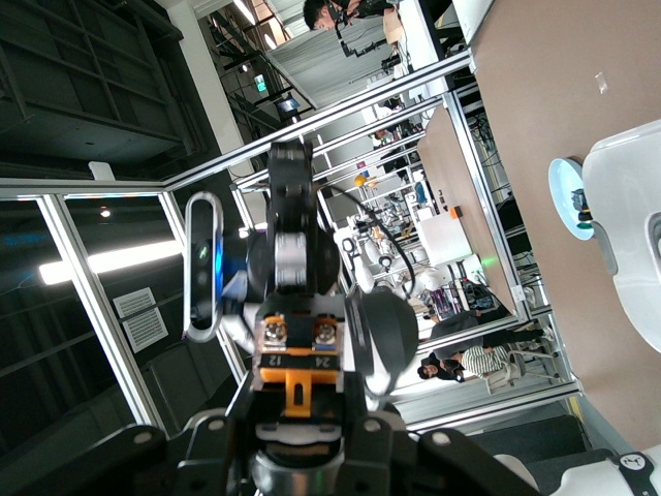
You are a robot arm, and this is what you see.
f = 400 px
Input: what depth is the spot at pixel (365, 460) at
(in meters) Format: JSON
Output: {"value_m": 0.099}
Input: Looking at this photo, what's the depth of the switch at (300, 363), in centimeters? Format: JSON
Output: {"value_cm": 12.6}
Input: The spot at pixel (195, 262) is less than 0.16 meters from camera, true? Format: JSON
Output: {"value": false}
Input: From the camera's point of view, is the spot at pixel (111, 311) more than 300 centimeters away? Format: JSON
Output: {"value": false}
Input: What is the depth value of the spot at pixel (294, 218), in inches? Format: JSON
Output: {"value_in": 6.2}
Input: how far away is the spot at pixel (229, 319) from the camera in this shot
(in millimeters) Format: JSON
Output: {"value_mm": 267}
